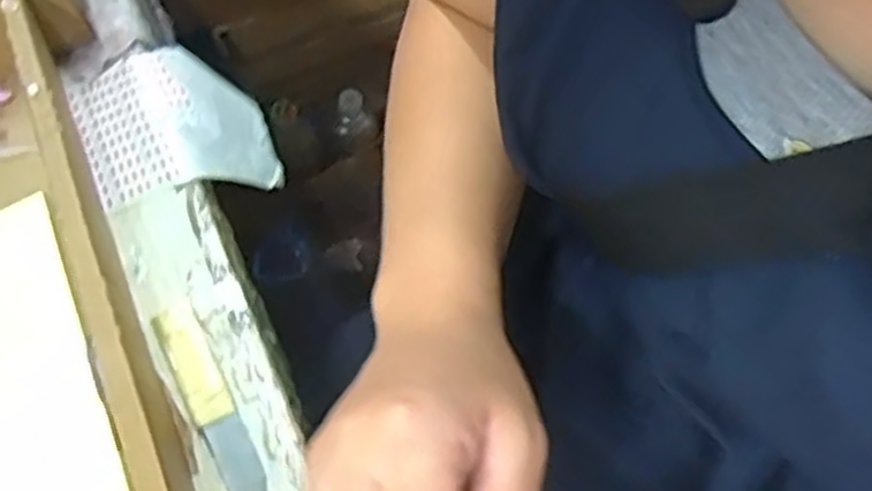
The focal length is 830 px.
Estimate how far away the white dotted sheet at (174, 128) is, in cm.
50.1
